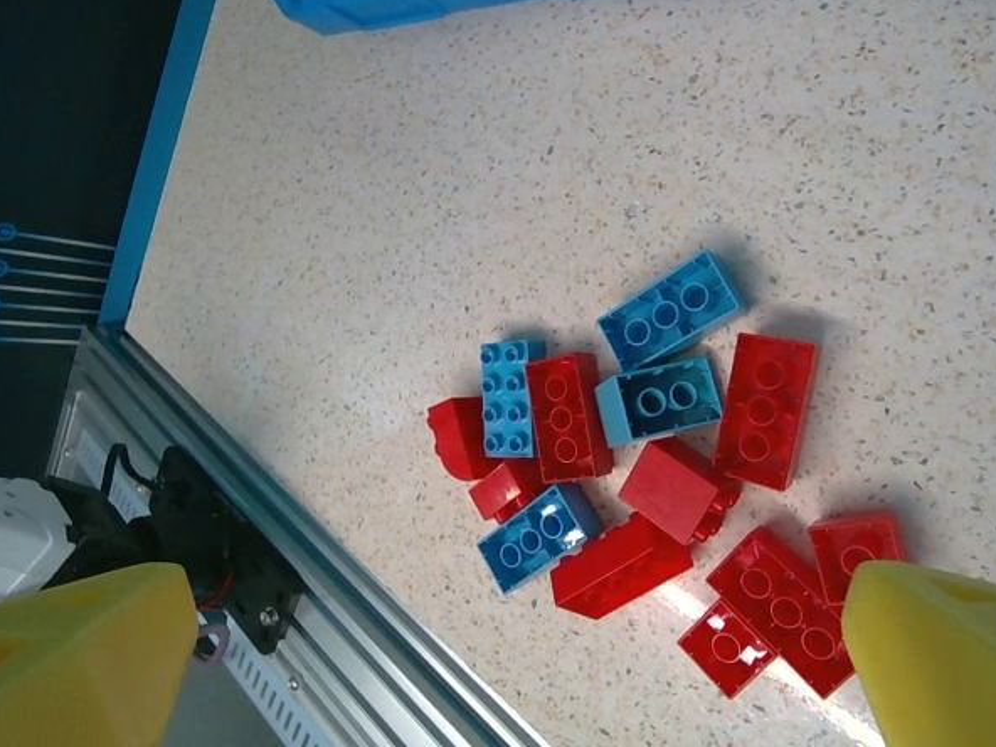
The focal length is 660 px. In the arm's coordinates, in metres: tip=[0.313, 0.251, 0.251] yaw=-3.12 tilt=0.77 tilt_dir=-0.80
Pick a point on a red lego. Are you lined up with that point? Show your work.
Red lego: pixel (768, 392)
Where the gripper would land, going straight down: (811, 459)
Offset right in the image ≈ -0.013 m
Offset up in the image ≈ 0.029 m
Image right, in the arm's axes = (cos(yaw), sin(yaw)) = (cos(-3.12), sin(-3.12)) = (-1.000, -0.022)
Image up, in the arm's axes = (-sin(yaw), cos(yaw)) = (0.022, -1.000)
Move = offset right * image right + offset up * image up = -0.013 * (-1.000, -0.022) + 0.029 * (0.022, -1.000) = (0.014, -0.029) m
Goal = tip + move = (0.313, 0.251) + (0.014, -0.029) = (0.327, 0.222) m
Distance to move = sqrt(0.014^2 + (-0.029)^2) = 0.032 m
Lined up (within 0.02 m)? 0.032 >= 0.02, so no
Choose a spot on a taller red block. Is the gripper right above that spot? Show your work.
Taller red block: pixel (574, 451)
Where the gripper would land, going straight down: (811, 459)
Offset right in the image ≈ -0.110 m
Offset up in the image ≈ 0.000 m
Image right, in the arm's axes = (cos(yaw), sin(yaw)) = (cos(-3.12), sin(-3.12)) = (-1.000, -0.022)
Image up, in the arm's axes = (-sin(yaw), cos(yaw)) = (0.022, -1.000)
Move = offset right * image right + offset up * image up = -0.110 * (-1.000, -0.022) + 0.000 * (0.022, -1.000) = (0.110, 0.002) m
Goal = tip + move = (0.313, 0.251) + (0.110, 0.002) = (0.423, 0.253) m
Distance to move = sqrt(0.110^2 + 0.002^2) = 0.110 m
Lined up (within 0.02 m)? 0.110 >= 0.02, so no
